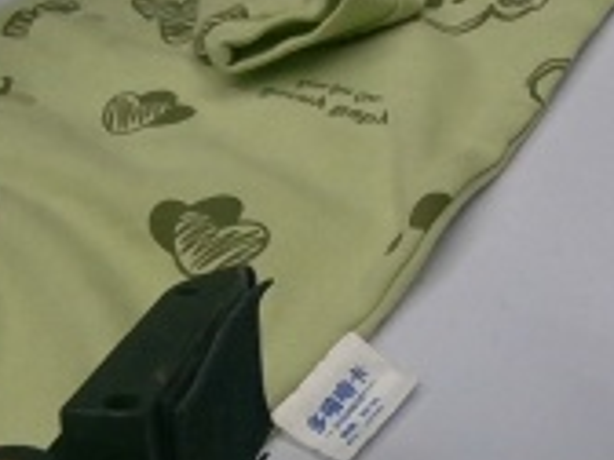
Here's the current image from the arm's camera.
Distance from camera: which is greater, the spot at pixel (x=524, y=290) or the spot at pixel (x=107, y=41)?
the spot at pixel (x=107, y=41)
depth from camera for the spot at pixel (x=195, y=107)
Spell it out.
twenty-seven centimetres
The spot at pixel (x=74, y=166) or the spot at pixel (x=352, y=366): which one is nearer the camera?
the spot at pixel (x=352, y=366)
